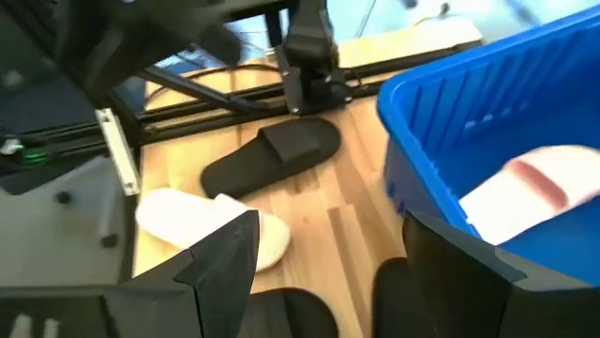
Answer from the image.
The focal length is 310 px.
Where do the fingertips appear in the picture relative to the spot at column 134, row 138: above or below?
below
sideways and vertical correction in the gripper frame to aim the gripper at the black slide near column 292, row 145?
left by 3.2 cm / down by 8.5 cm
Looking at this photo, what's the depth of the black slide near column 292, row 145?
51.3 cm
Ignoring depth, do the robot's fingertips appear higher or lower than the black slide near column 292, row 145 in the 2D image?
lower
